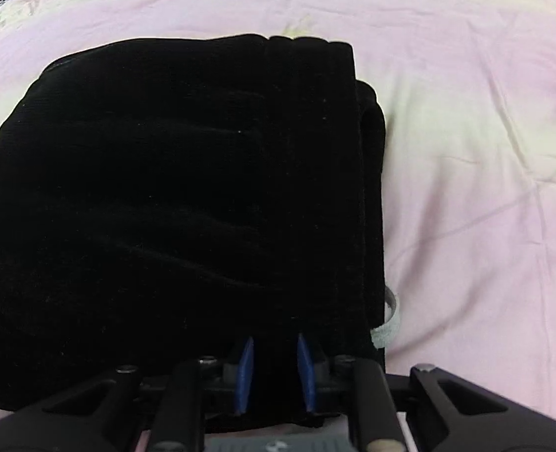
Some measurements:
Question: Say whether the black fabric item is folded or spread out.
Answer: The black fabric item is folded.

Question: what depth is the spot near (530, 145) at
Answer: The spot near (530, 145) sits about 25.4 cm away.

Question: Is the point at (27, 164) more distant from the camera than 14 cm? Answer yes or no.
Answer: yes

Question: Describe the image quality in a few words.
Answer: Slightly soft and grainy, with dark areas lacking detail

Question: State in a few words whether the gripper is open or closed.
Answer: Partly open, with a gap between the fingers

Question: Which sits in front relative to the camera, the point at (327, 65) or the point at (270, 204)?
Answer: The point at (270, 204) is closer.

